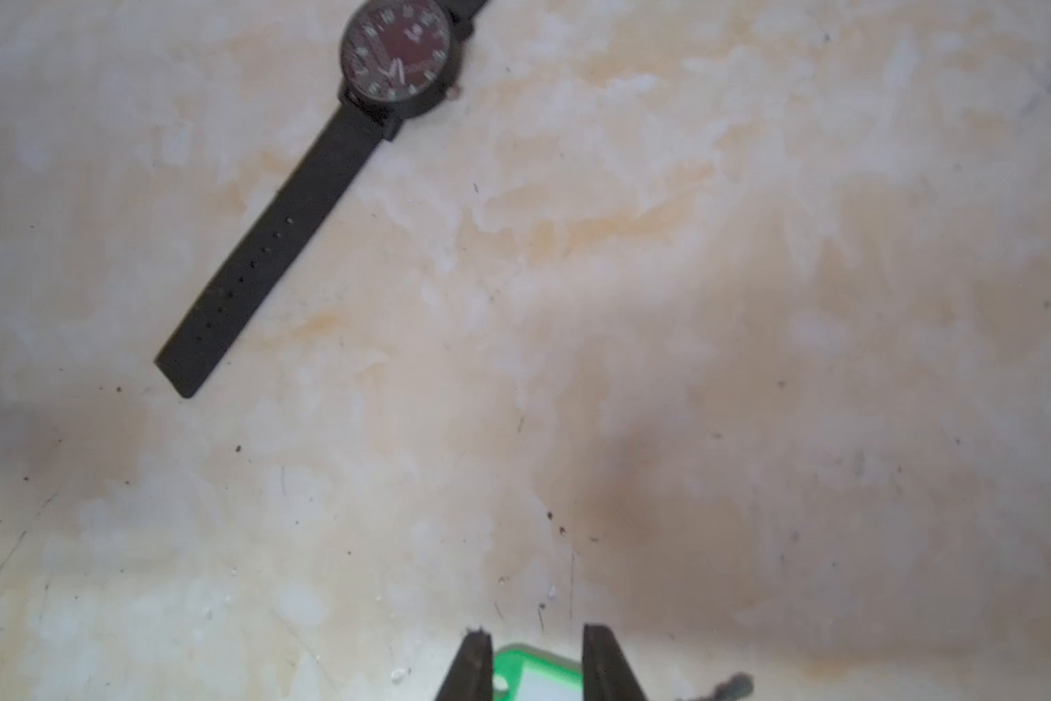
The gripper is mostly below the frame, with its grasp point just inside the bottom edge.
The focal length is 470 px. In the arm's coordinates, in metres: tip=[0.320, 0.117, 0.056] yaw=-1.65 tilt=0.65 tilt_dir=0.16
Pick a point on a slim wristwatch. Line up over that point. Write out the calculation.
Slim wristwatch: at (397, 48)
Spot straight below the gripper: (557, 612)
Gap right in the picture ≈ -0.049 m
Gap up in the picture ≈ 0.168 m
Picture right, in the arm's axes = (cos(yaw), sin(yaw)) = (cos(-1.65), sin(-1.65)) = (-0.079, -0.997)
Picture up, in the arm's axes = (-sin(yaw), cos(yaw)) = (0.997, -0.079)
Move = gap right · picture right + gap up · picture up = -0.049 · (-0.079, -0.997) + 0.168 · (0.997, -0.079) = (0.171, 0.036) m
Target = tip + move = (0.320, 0.117) + (0.171, 0.036) = (0.491, 0.153) m
Distance to move = √(0.171² + 0.036²) = 0.175 m
Lined up already (within 0.02 m)? 0.175 ≥ 0.02, so no
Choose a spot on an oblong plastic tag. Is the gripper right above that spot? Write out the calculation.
Oblong plastic tag: at (540, 695)
Spot straight below the gripper: (557, 612)
Gap right in the picture ≈ -0.005 m
Gap up in the picture ≈ -0.021 m
Picture right, in the arm's axes = (cos(yaw), sin(yaw)) = (cos(-1.65), sin(-1.65)) = (-0.079, -0.997)
Picture up, in the arm's axes = (-sin(yaw), cos(yaw)) = (0.997, -0.079)
Move = gap right · picture right + gap up · picture up = -0.005 · (-0.079, -0.997) + (-0.021) · (0.997, -0.079) = (-0.021, 0.007) m
Target = tip + move = (0.320, 0.117) + (-0.021, 0.007) = (0.299, 0.124) m
Distance to move = √((-0.021)² + 0.007²) = 0.022 m
Lined up (within 0.02 m)? 0.022 ≥ 0.02, so no
